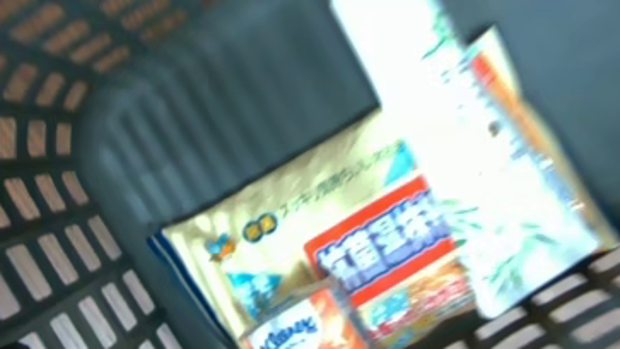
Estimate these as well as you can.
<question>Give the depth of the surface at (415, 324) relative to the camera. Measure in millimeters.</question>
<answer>about 288 mm</answer>
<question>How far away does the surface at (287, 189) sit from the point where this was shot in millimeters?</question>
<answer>about 304 mm</answer>
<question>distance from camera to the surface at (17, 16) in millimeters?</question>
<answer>about 223 mm</answer>
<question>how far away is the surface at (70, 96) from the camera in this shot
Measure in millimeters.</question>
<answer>about 300 mm</answer>
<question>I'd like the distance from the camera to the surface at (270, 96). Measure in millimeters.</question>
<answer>about 324 mm</answer>
